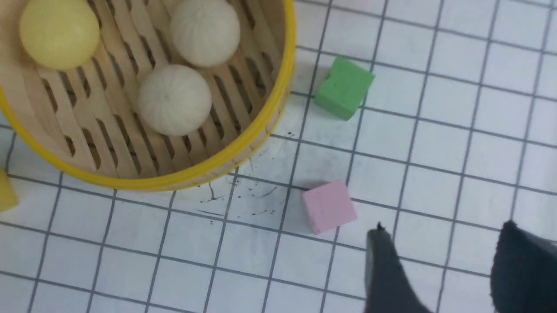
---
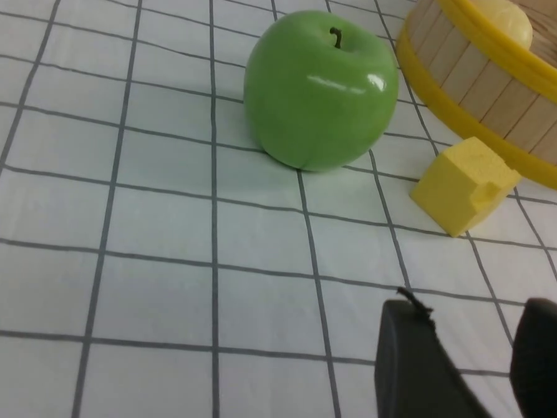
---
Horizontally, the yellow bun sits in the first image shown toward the left.
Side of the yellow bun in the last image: right.
